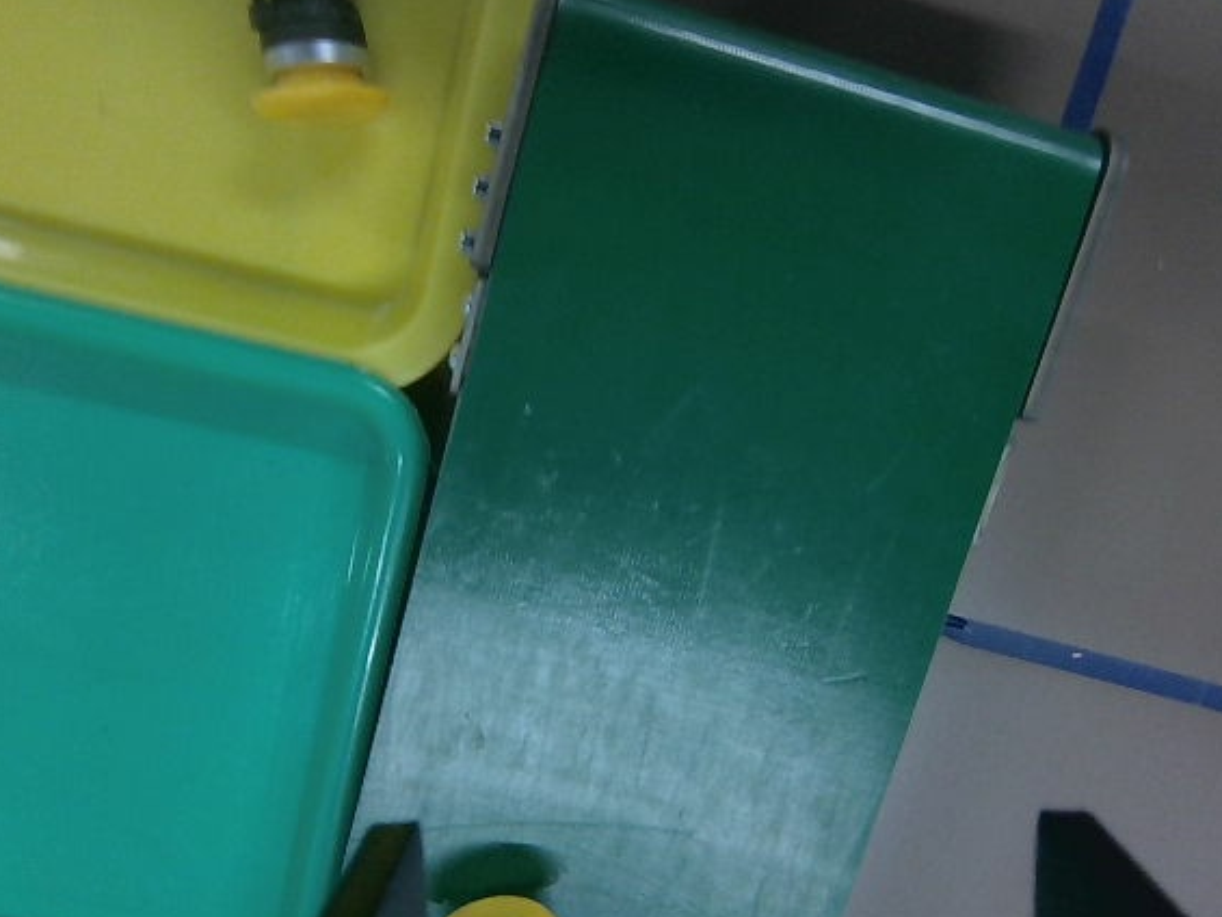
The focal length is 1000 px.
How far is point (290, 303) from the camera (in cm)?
31.4
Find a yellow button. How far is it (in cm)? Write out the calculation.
Location: (325, 89)
Edge pixels: (256, 94), (386, 94)
Size in pixels = 386 − 256 = 130 px
Real size ≈ 3.6 cm
Depth = focal length × real size / size in pixels = 1000 × 3.6 / 130 = 27.7 cm
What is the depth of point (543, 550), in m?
0.278
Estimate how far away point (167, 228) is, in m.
0.313
